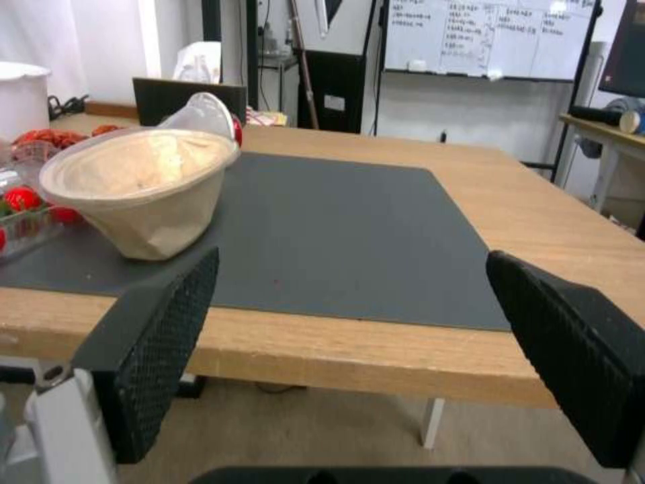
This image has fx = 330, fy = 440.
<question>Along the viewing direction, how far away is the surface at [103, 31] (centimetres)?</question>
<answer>73.1 cm</answer>
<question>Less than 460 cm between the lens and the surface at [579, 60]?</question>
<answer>yes</answer>
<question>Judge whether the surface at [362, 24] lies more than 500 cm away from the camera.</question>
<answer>no</answer>
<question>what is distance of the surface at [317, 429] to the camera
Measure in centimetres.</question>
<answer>107.3 cm</answer>
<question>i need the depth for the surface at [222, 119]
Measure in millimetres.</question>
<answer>476 mm</answer>
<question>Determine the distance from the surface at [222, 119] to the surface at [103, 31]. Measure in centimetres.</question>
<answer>49.2 cm</answer>
